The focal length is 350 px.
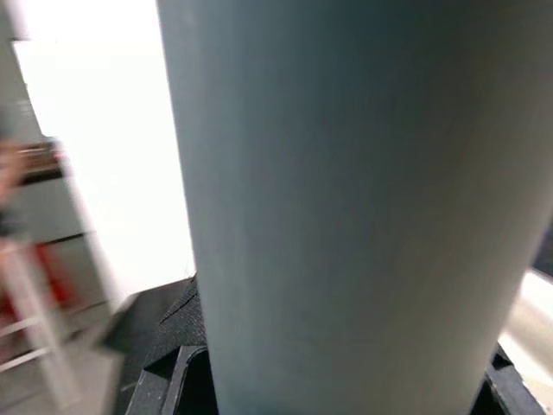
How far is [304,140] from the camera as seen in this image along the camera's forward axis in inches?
1.60

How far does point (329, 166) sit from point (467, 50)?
19mm

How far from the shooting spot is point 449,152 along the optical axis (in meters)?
0.040

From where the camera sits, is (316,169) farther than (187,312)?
No

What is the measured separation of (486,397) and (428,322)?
0.029 m

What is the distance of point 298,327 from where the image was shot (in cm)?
5.2

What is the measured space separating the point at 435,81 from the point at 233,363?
53mm

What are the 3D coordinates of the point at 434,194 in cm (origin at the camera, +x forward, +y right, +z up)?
(4.1, 1.8, 0.1)

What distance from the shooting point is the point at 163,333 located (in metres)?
0.071

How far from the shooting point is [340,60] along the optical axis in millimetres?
38

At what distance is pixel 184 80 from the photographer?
46mm

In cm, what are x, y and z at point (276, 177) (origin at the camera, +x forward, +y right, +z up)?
(4.3, 0.0, 0.3)

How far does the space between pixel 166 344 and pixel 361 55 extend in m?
0.062

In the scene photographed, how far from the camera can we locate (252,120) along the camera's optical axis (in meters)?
0.042

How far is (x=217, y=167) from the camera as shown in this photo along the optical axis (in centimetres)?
4.7

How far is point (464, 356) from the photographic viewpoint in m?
0.056

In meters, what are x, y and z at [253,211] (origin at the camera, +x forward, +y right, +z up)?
(0.047, -0.003, -0.001)

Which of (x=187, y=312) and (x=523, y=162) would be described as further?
(x=187, y=312)

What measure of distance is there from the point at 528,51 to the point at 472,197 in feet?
0.054
